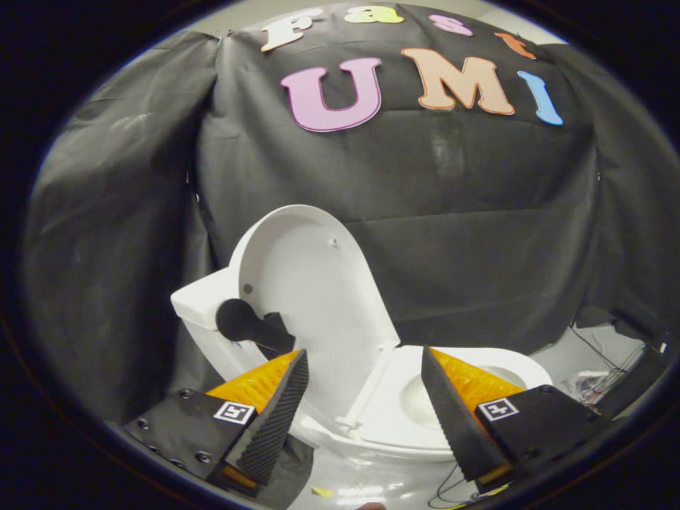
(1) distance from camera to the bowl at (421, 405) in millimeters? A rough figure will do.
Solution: 366 millimetres
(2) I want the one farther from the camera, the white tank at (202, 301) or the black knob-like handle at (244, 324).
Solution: the white tank
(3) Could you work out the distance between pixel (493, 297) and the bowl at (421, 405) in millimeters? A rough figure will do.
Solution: 534 millimetres
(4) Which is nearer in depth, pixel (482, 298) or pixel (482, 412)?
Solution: pixel (482, 412)
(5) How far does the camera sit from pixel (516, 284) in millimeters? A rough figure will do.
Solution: 663 millimetres
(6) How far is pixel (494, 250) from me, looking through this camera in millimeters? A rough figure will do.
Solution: 641 millimetres
